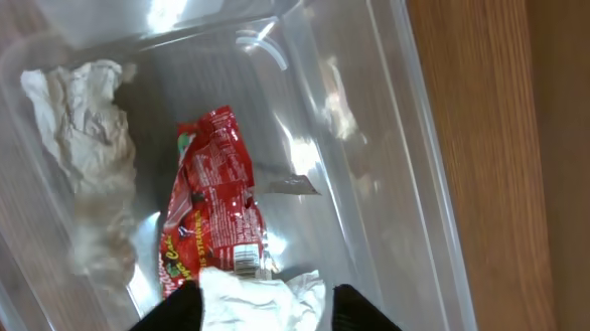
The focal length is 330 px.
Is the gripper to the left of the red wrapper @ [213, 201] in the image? no
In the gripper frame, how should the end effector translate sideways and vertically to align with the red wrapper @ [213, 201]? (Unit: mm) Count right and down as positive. -33, 27
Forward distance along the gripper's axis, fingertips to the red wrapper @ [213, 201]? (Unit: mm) 105
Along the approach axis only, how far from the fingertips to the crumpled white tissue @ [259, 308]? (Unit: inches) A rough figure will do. 3
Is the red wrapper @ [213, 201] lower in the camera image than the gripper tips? no
